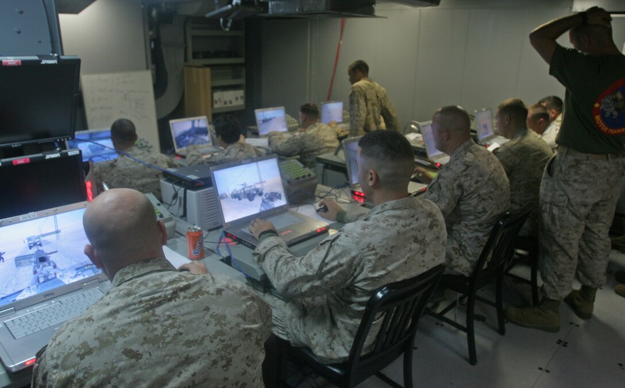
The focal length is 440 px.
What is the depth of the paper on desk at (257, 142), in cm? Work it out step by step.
Endpoints: (245, 141), (268, 142)
Real span ≈ 25.2 cm
Span in pixels = √((268 - 245)² + (142 - 141)²) = 23 px
Depth = focal length · real span / span in pixels = 440 · 25.2 / 23 = 482.1 cm
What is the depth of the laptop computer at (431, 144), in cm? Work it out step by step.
Endpoints: (420, 122), (442, 164)
Real span ≈ 41.4 cm
Span in pixels = √((442 - 420)² + (164 - 122)²) = 47 px
Depth = focal length · real span / span in pixels = 440 · 41.4 / 47 = 387.6 cm
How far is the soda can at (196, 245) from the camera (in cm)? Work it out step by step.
Endpoints: (194, 226), (196, 260)
Real span ≈ 15.2 cm
Span in pixels = √((196 - 194)² + (260 - 226)²) = 34 px
Depth = focal length · real span / span in pixels = 440 · 15.2 / 34 = 196.7 cm
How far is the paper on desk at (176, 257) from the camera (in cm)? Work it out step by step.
Endpoints: (163, 246), (190, 262)
Real span ≈ 13.7 cm
Span in pixels = √((190 - 163)² + (262 - 246)²) = 31 px
Depth = focal length · real span / span in pixels = 440 · 13.7 / 31 = 194.5 cm
